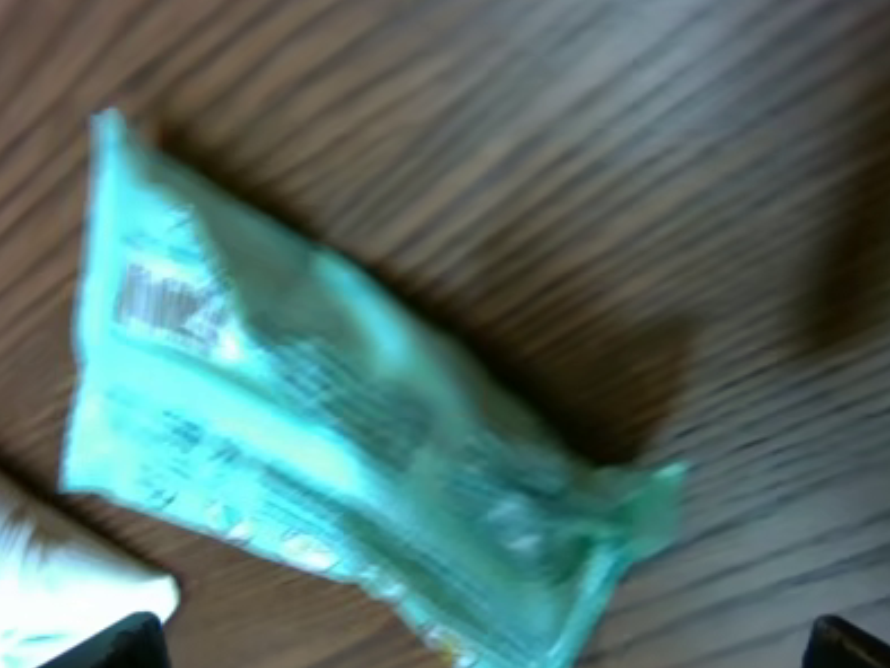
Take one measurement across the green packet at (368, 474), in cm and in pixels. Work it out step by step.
Actual size: about 12.0 cm
Edges: (79, 294), (598, 618)
Size in the image = sqrt((598 - 79)^2 + (618 - 294)^2) = 612 px
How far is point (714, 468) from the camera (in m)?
0.138
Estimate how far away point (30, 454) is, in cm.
20.8
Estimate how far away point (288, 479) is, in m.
0.138
